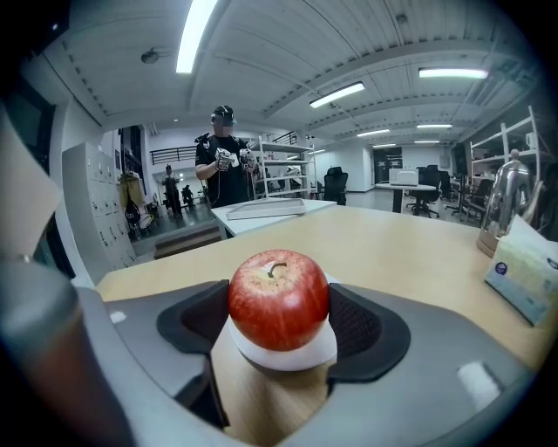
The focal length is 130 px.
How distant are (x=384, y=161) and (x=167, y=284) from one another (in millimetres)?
7022

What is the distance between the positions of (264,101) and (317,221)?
11.336 ft

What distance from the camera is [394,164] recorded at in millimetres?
4390

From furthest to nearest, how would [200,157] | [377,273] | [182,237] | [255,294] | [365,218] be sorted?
[182,237] → [200,157] → [365,218] → [377,273] → [255,294]

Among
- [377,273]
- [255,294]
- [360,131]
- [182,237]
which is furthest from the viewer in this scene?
[360,131]

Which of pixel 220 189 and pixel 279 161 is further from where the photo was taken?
pixel 279 161

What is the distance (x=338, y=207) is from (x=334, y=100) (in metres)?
3.580

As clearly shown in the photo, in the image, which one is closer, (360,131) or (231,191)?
(231,191)

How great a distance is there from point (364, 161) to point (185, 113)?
6.105m

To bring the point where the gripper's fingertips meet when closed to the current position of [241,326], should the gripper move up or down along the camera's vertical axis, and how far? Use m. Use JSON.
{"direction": "down", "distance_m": 0.019}

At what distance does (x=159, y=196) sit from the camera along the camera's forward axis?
5.518 meters

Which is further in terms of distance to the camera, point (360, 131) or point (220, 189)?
point (360, 131)

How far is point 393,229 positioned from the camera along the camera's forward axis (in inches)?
12.14

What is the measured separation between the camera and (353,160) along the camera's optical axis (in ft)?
15.969

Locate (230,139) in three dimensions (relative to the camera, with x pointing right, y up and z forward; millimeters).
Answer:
(-443, 718, 1043)

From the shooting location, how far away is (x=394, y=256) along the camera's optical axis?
0.662ft

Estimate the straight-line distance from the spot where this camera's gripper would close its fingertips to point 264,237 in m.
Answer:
0.282

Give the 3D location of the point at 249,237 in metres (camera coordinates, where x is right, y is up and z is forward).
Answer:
(-0.093, -0.056, 0.401)

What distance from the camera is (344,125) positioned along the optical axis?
12.685ft

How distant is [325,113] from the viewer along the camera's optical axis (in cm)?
317.8

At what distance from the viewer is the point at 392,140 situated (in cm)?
402.5

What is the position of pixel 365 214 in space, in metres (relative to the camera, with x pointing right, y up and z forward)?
(0.341, 0.019, 0.471)

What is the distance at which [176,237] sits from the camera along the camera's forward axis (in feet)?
7.129

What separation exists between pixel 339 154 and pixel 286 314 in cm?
638.7

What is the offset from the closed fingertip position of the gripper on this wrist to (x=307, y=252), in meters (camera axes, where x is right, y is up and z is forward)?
(0.066, -0.019, 0.167)

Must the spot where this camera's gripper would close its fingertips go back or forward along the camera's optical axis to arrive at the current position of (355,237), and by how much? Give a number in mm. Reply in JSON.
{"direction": "forward", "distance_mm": 196}

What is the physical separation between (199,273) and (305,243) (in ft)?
0.817
